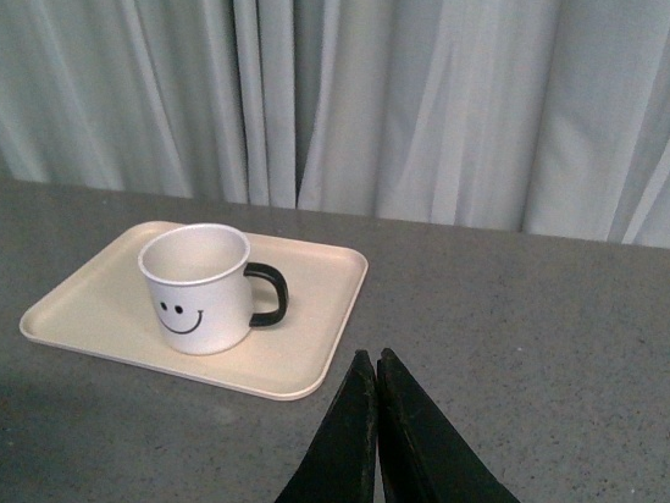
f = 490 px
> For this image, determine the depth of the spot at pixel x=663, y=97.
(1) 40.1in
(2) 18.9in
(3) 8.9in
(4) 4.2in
(2)
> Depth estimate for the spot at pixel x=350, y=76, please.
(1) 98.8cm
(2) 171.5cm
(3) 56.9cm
(3)
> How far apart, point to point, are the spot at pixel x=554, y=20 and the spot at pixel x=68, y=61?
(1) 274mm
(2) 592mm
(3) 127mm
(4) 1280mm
(2)
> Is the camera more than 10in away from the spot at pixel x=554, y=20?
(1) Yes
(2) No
(1)
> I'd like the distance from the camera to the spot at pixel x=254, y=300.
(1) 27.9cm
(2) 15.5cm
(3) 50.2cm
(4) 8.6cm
(3)
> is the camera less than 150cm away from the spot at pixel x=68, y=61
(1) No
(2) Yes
(2)
